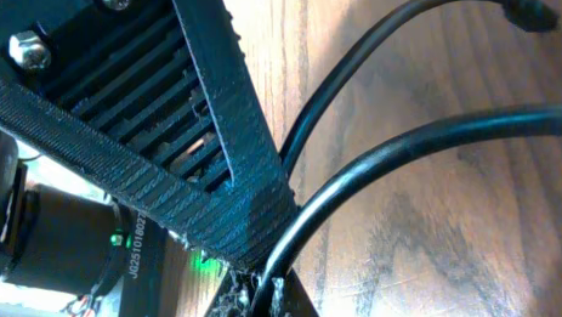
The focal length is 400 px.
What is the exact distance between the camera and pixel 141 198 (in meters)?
0.074

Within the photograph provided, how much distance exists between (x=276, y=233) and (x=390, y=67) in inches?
5.48

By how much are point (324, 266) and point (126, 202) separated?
0.117 meters

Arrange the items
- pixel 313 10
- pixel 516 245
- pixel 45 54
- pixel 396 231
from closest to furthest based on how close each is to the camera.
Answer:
pixel 45 54, pixel 516 245, pixel 396 231, pixel 313 10

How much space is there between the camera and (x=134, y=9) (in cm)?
7.9

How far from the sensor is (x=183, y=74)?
81 mm

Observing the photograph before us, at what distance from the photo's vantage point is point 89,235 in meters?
0.239

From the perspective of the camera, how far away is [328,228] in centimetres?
18.0

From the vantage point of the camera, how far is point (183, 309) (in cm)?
22.9

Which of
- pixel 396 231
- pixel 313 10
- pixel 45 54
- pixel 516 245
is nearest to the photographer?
pixel 45 54

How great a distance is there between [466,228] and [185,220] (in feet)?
0.347

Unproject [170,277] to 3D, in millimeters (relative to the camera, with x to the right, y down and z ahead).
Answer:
(-72, 77, 251)

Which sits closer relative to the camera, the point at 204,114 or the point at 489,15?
the point at 204,114

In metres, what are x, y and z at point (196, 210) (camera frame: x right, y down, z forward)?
(-0.016, 0.010, 0.075)

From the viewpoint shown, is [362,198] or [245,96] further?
[362,198]

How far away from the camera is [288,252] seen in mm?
75

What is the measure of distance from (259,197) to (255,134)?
0.040 ft

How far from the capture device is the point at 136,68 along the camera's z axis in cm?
8.0

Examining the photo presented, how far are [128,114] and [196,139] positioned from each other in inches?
0.60

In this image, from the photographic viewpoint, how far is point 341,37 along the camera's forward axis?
0.224 m

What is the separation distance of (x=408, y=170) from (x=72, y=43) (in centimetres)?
13.1

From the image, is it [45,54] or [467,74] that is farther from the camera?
[467,74]

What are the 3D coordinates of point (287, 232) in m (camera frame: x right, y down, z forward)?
(0.001, 0.014, 0.076)
